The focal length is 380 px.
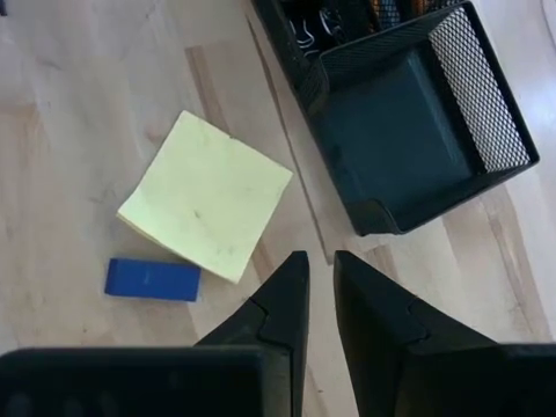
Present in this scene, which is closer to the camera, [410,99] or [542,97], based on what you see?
[410,99]

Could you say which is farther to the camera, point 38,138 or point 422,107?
point 422,107

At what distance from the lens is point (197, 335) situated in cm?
22.0

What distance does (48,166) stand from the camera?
0.696 ft

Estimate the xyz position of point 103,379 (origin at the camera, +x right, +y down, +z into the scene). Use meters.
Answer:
(-0.017, 0.016, 0.036)

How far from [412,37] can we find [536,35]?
12.7 cm

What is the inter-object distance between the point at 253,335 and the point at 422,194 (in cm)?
21.7

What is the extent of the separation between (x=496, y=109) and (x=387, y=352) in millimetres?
212

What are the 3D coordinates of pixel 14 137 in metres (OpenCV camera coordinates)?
(-0.144, -0.039, 0.210)

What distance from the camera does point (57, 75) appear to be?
21.6 cm

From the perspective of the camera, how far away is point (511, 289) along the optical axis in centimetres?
26.1

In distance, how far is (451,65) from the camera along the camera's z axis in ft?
0.788

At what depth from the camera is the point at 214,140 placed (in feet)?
0.749

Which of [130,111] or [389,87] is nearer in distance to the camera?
[130,111]

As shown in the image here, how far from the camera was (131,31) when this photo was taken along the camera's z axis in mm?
225

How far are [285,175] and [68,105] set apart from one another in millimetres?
130

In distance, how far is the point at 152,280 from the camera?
0.211 meters

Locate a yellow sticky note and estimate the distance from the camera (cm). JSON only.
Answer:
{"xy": [205, 194], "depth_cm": 22.4}
